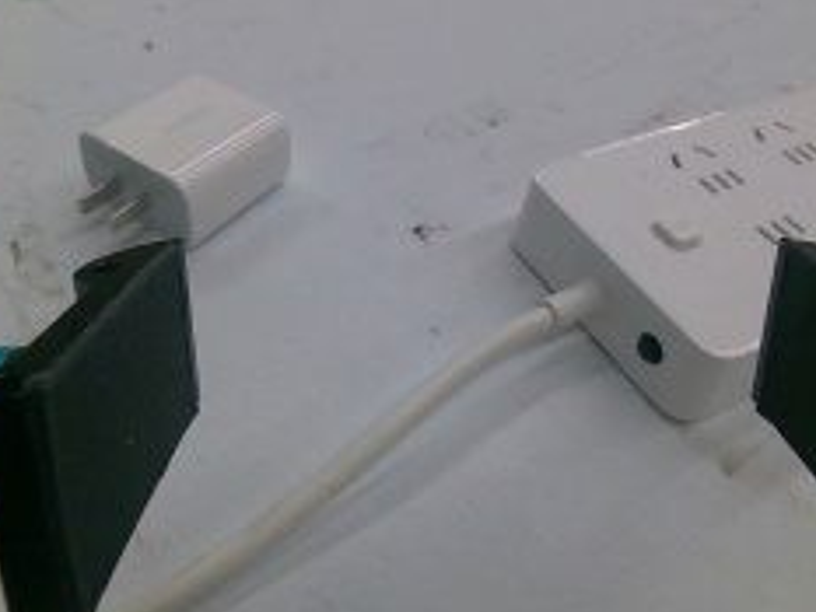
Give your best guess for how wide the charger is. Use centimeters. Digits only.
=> 6.1
